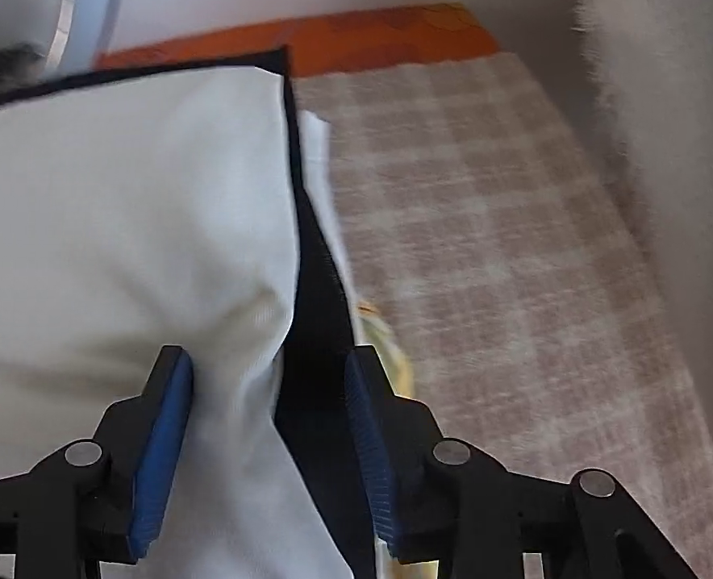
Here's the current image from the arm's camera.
**how about the spot at pixel (174, 422), is it farther than 2in from the camera
(yes/no)**
yes

**Report the point-to-point distance between the spot at pixel (174, 422) and the spot at pixel (229, 397). Use inches.**
around 0.6in

**Which sits further from the lens, the spot at pixel (421, 372) or the spot at pixel (481, 472)?**
the spot at pixel (421, 372)

**is the camera less than 1.6in away from the spot at pixel (135, 479)
(yes/no)**
no

**what is distance of the spot at pixel (419, 242) to the camera
Use inches.**
around 9.3in

**Please report the distance between the lens and the spot at pixel (198, 156). Use inches.**
around 5.0in

**Roughly how far is the spot at pixel (481, 472) from the spot at pixel (421, 372) in the actual scene in inches?**
around 5.0in

**Distance of the spot at pixel (229, 397) from the lens in inches?**
around 4.1in

